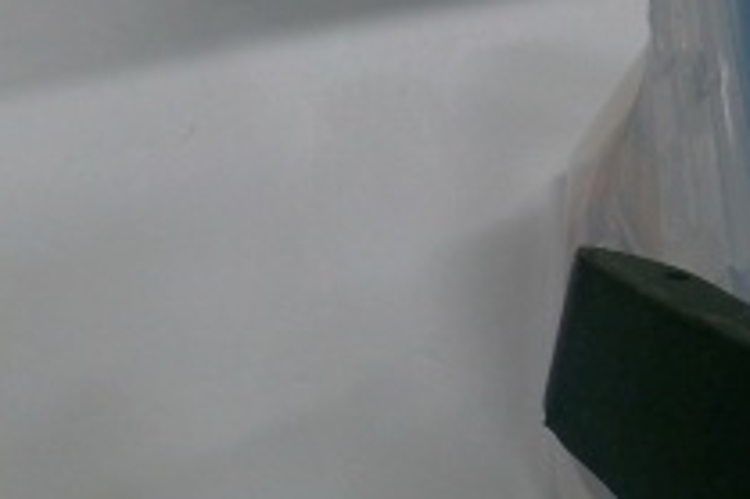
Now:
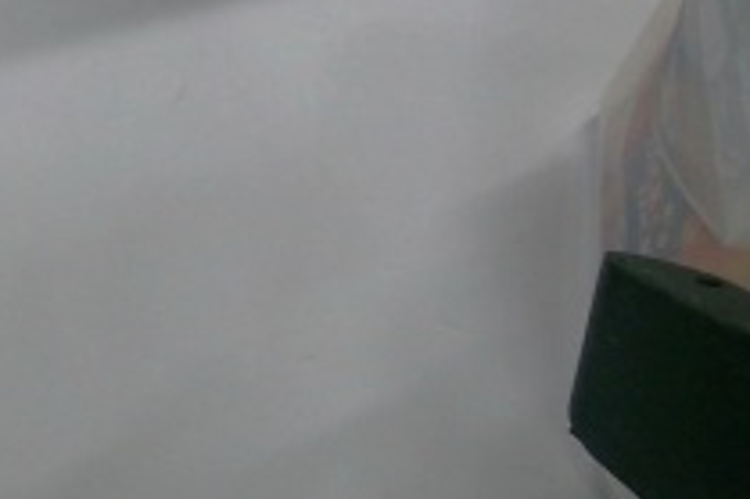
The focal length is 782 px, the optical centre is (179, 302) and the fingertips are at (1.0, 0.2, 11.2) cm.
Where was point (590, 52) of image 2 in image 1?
[562, 114]
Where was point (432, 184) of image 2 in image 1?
[416, 227]
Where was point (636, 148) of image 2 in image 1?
[598, 206]
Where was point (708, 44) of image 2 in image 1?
[660, 123]
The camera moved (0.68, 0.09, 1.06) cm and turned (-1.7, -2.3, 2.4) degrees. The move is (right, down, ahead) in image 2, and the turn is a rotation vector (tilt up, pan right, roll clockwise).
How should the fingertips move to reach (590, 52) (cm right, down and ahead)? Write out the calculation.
Same point in image 1: (562, 114)
Lens distortion: small, but the shift is too small to rely on once the turn is undone
Depth ≈ 20.0 cm
Right of the camera = (x - centre x) × depth / focal length = (590 - 179) × 20.0 / 782 = 10.5 cm
Down from the camera = (y - centre y) × depth / focal length = (52 - 302) × 20.0 / 782 = -6.4 cm
Offset = (right, down, depth) - fingertips = (10.5, -6.4, 20.0) - (1.0, 0.2, 11.2) = (9.5, -6.6, 8.8) cm
Between the fingers? no
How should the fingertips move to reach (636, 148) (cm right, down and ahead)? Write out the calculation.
Same point in image 1: (598, 206)
Lens distortion: small
With the camera's turn undone = (598, 206) rotated by (1.7, 2.3, -2.4) degrees = (636, 161)
Parallax in y = 161 - 148 = 13 px
Pixels from centre = 161 - 302 = -141 px
Depth = (focal length × move down - pixels from centre × move ahead) / parallax = (782 × 0.09 - (-141) × 1.06) / 13 = (70.38 - (-149.46)) / 13 = 219.84 / 13 = 16.9 cm
Right of the camera = (x - centre x) × depth / focal length = (636 - 179) × 16.9 / 782 = 9.9 cm
Down from the camera = (y - centre y) × depth / focal length = (148 - 302) × 16.9 / 782 = -3.3 cm
Offset = (right, down, depth) - fingertips = (9.9, -3.3, 16.9) - (1.0, 0.2, 11.2) = (8.9, -3.5, 5.7) cm
Between the fingers? no
